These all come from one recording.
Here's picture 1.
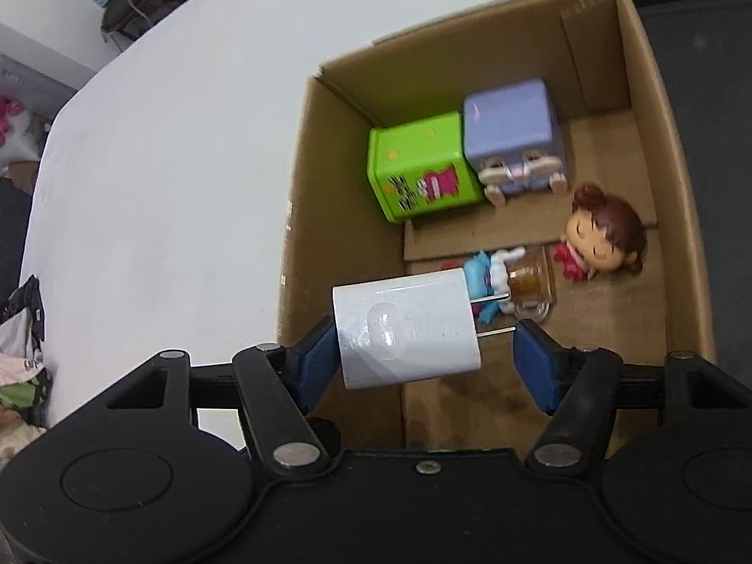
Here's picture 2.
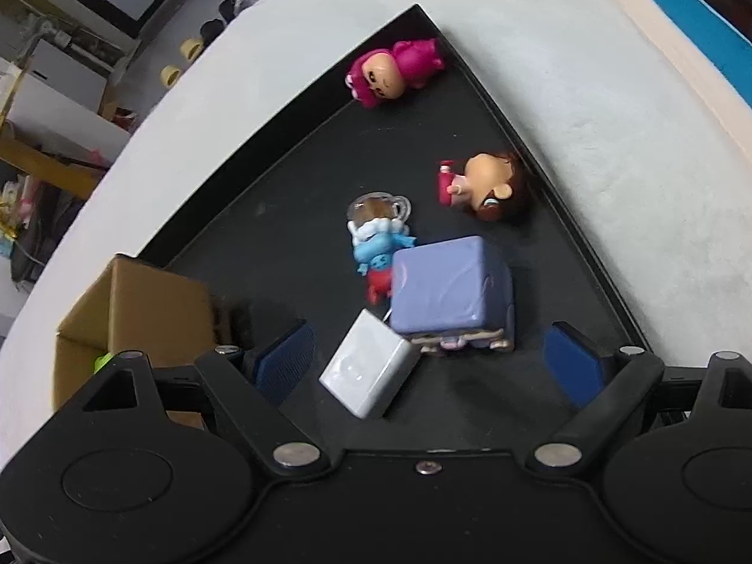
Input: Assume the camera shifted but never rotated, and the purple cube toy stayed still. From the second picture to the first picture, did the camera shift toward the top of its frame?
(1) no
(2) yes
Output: (1)
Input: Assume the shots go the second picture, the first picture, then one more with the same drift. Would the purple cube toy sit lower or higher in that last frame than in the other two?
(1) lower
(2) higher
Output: (2)
